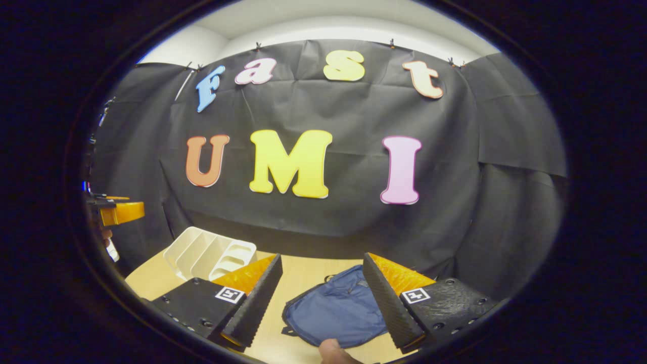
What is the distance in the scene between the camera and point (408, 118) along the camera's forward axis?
0.56m

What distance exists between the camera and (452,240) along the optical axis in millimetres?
620

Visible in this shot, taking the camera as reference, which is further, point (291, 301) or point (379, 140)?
point (379, 140)

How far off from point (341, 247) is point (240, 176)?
23.23 inches

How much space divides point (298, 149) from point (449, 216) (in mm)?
764

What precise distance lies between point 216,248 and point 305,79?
2.999ft

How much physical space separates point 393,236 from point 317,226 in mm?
340

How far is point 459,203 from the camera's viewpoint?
0.59m

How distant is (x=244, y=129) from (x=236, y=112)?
0.428 feet

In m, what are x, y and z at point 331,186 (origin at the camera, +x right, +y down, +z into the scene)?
(0.045, -0.050, 0.657)

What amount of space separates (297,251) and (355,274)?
1.009 ft

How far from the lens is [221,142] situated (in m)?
0.69

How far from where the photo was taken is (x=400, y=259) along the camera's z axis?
0.68 m

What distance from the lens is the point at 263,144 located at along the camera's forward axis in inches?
26.01

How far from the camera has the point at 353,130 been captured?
609 mm

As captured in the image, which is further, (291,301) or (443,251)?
(443,251)

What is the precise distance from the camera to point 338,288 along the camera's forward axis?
478 millimetres

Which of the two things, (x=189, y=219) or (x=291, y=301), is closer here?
(x=291, y=301)

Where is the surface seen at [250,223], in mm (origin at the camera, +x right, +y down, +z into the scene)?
(-332, 139, 733)

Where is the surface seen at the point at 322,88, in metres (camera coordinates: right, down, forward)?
(0.010, -0.549, 0.587)

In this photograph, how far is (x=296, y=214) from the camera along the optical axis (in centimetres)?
69.5
